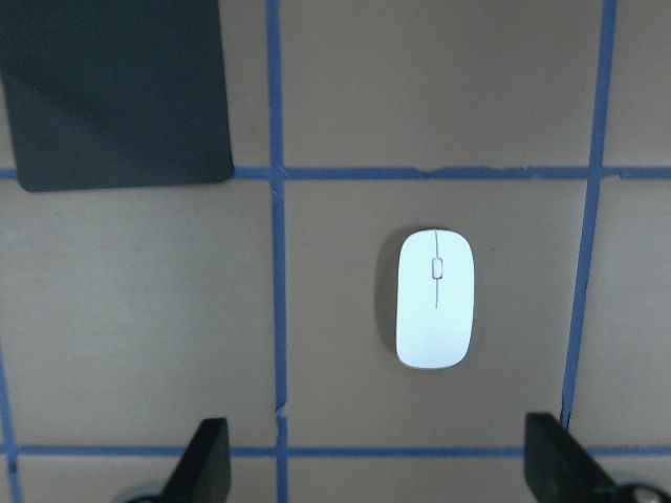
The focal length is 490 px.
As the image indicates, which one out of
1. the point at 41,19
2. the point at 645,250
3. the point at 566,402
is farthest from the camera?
the point at 566,402

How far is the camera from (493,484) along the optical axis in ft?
1.385

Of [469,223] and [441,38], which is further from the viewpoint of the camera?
[469,223]

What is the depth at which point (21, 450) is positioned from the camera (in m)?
0.418

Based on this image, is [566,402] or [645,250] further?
[566,402]

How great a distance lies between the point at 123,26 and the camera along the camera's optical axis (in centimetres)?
33.7

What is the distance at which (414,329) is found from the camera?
0.366 metres

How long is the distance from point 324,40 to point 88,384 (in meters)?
0.331

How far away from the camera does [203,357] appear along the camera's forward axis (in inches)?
15.64

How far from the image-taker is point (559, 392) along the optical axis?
402 millimetres

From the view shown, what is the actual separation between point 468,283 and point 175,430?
0.272 meters

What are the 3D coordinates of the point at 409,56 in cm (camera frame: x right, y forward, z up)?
(5.1, 34.5, 14.0)

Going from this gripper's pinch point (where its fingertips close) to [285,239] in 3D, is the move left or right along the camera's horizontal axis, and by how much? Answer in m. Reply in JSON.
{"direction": "left", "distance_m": 0.051}

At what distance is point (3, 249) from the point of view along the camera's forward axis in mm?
377

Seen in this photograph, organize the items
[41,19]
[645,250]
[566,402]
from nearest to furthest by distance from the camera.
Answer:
[41,19], [645,250], [566,402]

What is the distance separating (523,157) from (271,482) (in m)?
0.340

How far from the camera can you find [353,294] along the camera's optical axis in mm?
384

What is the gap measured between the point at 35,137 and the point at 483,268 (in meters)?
0.350

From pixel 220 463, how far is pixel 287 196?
253 mm

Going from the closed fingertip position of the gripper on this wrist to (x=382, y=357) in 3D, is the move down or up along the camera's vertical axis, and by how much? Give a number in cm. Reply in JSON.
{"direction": "down", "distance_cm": 2.7}

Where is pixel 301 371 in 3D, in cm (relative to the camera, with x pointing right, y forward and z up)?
(-2.9, 39.9, -9.7)

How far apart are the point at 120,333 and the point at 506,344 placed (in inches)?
12.30

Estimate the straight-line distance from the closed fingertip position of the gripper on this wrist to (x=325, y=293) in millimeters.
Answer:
226

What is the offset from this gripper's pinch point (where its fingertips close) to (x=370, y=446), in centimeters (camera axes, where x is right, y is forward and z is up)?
(1.7, 25.4, -10.7)

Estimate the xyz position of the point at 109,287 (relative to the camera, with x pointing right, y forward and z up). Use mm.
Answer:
(-179, 384, -27)

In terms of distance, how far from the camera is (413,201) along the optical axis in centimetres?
36.7

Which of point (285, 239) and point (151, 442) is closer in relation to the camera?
point (285, 239)
